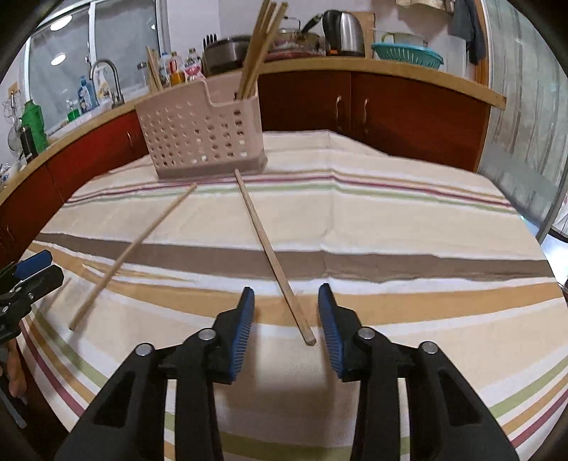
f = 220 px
Which one's nearer, the spot at pixel [284, 424] or the spot at pixel [132, 301]? spot at pixel [284, 424]
The spot at pixel [135, 344] is how far from the camera? Give it in cm. 12.2
distance from camera to the spot at pixel [440, 292]? Give it in cm. 13.3
what is distance of the spot at pixel [110, 145] to the camera
Give it in cm. 58.8
The spot at pixel [195, 236] is how far from the camera? Give it in cm. 20.7
please estimate depth for the spot at pixel [386, 101]
Give it in cm. 44.4
Taking depth into account, what's the distance between the spot at pixel [135, 344] and the spot at pixel [110, 145]? Give it in cm. 86.4
If you stretched a string from the spot at pixel [386, 101] straight to the spot at pixel [440, 292], how long would it be? Give it in cm. 53.0
